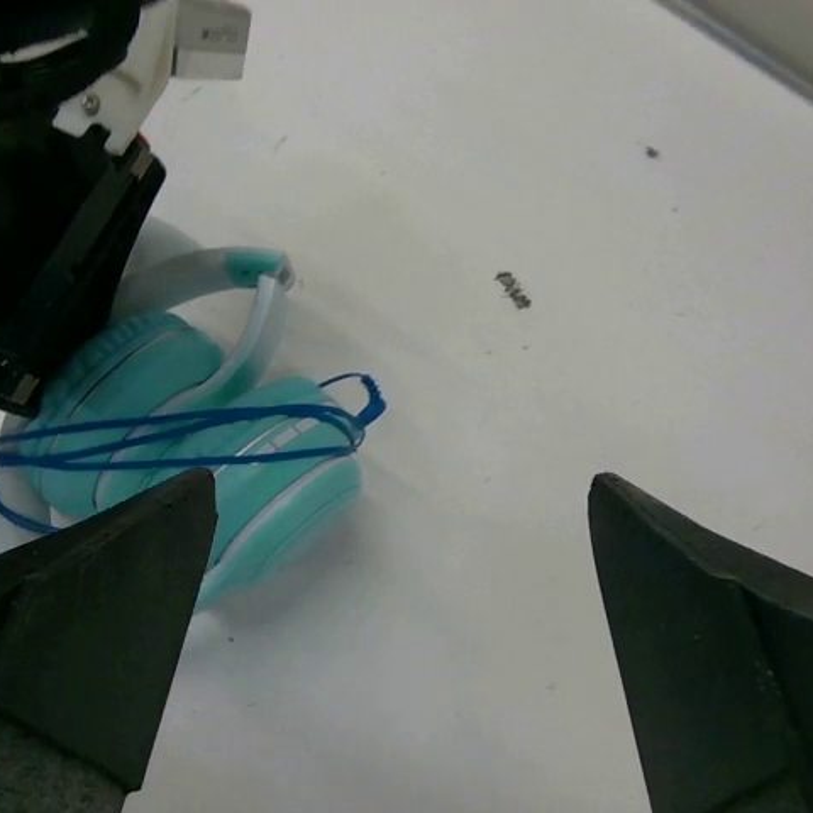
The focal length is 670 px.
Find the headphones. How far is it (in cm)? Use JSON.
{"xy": [151, 402], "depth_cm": 23.7}
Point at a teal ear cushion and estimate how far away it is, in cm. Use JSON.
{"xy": [148, 356], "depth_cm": 24.1}
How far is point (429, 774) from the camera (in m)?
0.315
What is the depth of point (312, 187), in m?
0.412
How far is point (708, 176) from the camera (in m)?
0.482
